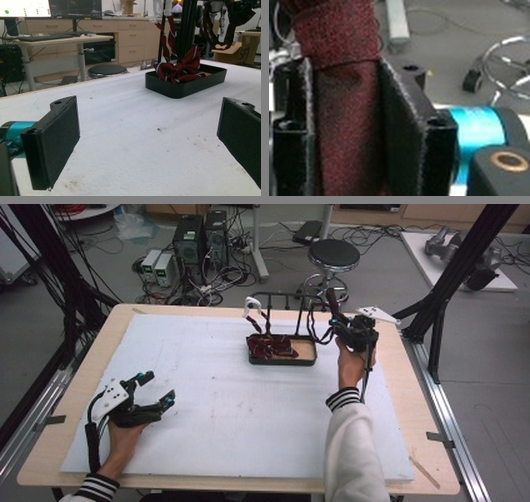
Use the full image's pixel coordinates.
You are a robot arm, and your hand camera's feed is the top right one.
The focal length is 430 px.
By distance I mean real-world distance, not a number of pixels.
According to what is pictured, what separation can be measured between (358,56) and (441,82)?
1367mm

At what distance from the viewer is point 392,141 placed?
0.096 meters

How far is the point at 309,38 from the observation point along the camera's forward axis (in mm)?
95

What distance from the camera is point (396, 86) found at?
0.093m

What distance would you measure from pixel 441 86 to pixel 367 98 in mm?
1347

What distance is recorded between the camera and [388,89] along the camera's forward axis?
9.7cm

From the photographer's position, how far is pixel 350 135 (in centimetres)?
9.6

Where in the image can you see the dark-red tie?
(347, 89)

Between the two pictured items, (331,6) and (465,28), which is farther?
(465,28)

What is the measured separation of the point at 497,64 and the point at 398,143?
55.73 inches

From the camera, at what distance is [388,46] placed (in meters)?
1.606

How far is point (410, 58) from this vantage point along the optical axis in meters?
1.561

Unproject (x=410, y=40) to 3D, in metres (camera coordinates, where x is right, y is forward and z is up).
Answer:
(0.033, 1.656, 0.216)

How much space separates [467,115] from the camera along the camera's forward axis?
91 millimetres

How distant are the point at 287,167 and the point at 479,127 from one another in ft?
0.124

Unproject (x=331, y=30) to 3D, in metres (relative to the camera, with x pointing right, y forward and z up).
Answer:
(-0.015, 0.094, 0.015)
